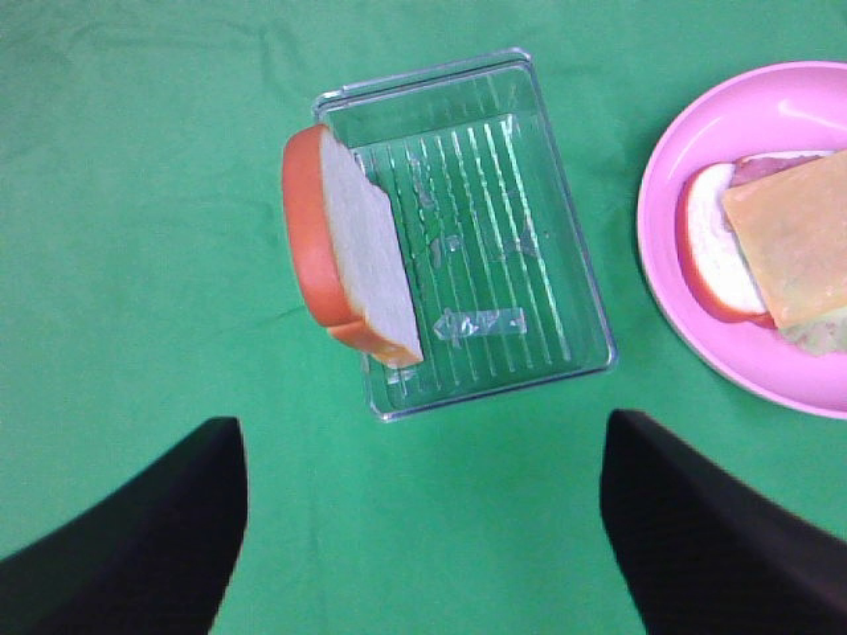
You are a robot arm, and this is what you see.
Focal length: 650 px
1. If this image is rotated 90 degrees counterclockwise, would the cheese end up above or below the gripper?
above
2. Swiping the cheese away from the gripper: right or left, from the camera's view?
right
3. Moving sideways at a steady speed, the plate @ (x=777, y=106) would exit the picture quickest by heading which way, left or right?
right
